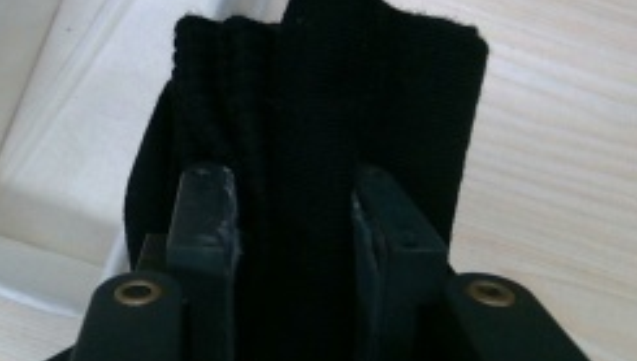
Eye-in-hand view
Point (x=586, y=341) is further than point (x=318, y=149) by how much (cm)? Number only. Answer: 21.2
Measure the straight-line distance from point (x=269, y=198) to point (x=586, y=341). Report lengths in cm. Number only. Answer: 26.6
Range to point (x=188, y=162) (cm)? Number only. Answer: 11.4
am i right that point (x=362, y=118) is further from camera than point (x=625, y=286)
Reply YES or NO. Answer: NO.
Q: distance between point (x=362, y=118) and point (x=625, y=286) (cm)? Number only. Answer: 26.3
camera distance: point (x=269, y=198) less than point (x=555, y=105)? Reply YES or NO. Answer: YES.
